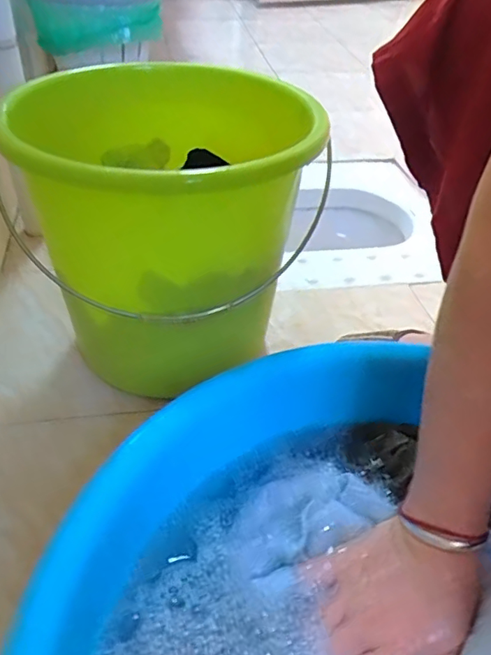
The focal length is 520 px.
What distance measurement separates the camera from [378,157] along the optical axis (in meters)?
1.14

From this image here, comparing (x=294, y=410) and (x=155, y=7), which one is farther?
(x=155, y=7)

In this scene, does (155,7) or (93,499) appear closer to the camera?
(93,499)

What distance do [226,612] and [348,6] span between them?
2.25 meters

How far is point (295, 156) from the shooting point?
1.421 feet

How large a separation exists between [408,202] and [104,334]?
848mm

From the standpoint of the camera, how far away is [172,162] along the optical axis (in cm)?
68.0

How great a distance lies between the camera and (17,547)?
48.0cm

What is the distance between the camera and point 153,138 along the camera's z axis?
0.64 meters

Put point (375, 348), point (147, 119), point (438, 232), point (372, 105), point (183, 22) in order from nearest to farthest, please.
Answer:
point (438, 232), point (375, 348), point (147, 119), point (372, 105), point (183, 22)

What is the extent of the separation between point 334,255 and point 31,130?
504mm

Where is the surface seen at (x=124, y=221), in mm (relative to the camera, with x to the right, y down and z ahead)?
(-95, -84, 406)

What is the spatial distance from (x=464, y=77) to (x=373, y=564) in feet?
1.10

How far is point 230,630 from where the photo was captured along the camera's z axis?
1.111ft

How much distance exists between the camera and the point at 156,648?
327mm

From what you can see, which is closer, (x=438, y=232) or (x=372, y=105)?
(x=438, y=232)

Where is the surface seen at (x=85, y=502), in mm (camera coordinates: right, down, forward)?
(-101, 110, 330)

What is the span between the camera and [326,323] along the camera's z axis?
728 mm

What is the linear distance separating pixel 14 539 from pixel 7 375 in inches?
7.96

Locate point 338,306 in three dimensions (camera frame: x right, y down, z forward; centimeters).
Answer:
(13.7, -3.2, 77.2)

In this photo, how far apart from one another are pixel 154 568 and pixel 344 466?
16.7 centimetres

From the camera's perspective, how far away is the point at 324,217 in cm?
97.9

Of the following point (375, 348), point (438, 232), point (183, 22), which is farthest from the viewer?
point (183, 22)
